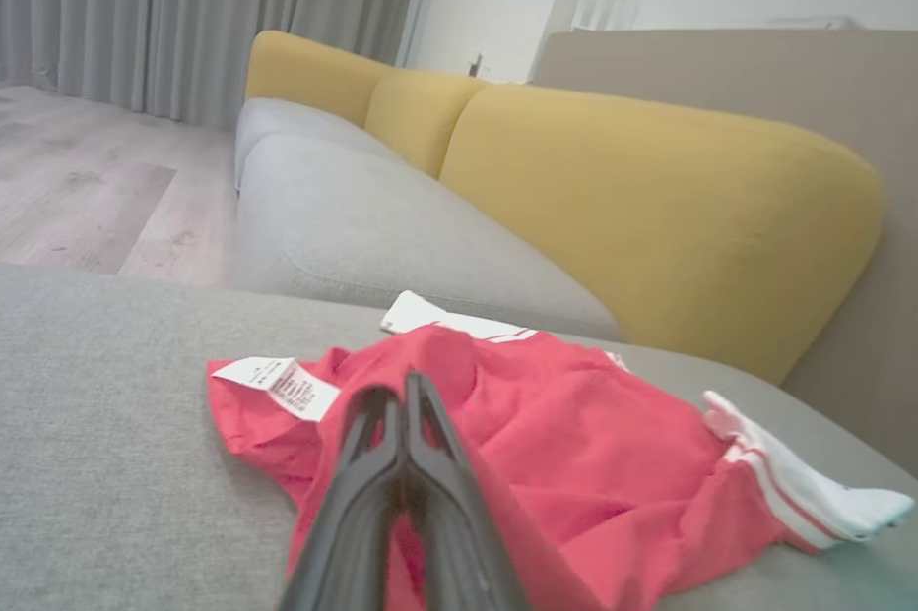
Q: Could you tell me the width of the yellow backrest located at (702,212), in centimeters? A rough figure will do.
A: roughly 40 cm
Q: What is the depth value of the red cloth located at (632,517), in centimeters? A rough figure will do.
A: roughly 21 cm
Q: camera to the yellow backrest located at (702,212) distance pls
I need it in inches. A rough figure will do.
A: roughly 28 in
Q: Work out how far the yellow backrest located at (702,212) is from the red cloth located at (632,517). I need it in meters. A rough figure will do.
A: roughly 0.67 m
